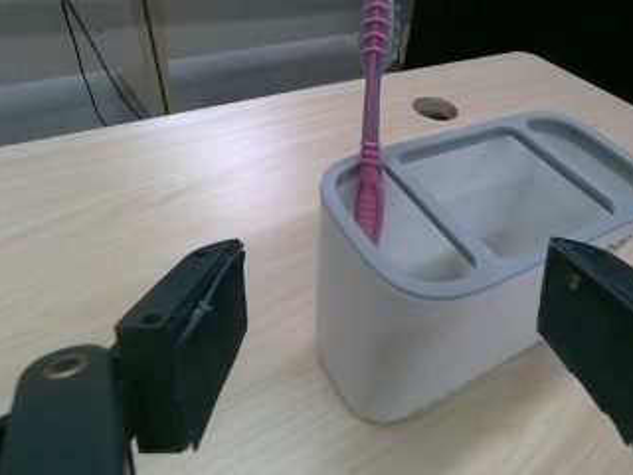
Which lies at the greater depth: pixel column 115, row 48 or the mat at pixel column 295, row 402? I can't see the mat here.
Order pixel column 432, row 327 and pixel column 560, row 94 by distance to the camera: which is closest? Pixel column 432, row 327
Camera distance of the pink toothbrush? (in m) 0.17 meters
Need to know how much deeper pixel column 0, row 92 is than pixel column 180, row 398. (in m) 1.48 meters
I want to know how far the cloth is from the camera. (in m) I'd need a view that shows the cloth, and this one doesn't.
